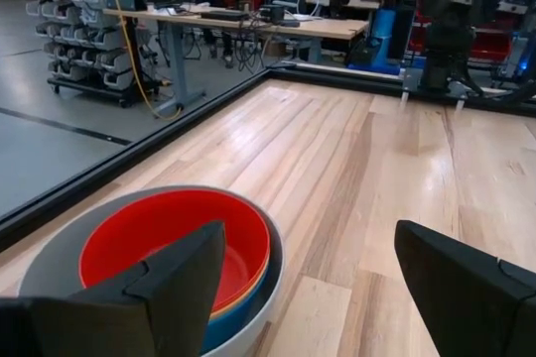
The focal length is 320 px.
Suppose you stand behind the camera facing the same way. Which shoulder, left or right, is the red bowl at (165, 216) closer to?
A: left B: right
A
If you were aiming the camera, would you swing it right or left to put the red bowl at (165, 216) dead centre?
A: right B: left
B
